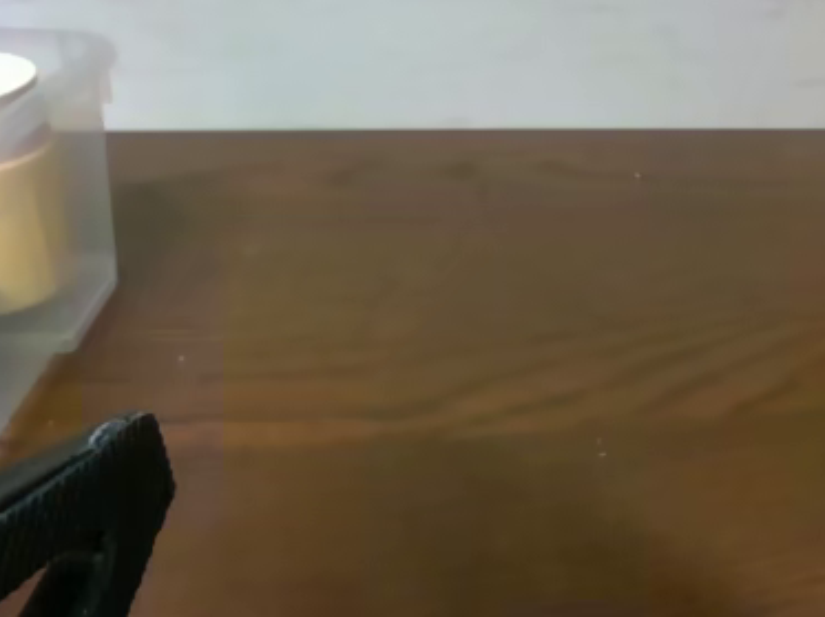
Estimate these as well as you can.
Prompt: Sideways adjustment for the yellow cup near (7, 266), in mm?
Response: Left by 201 mm

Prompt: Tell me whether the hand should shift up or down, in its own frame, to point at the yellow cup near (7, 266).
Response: Down

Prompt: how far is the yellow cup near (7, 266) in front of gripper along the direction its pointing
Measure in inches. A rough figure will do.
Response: ~7 in

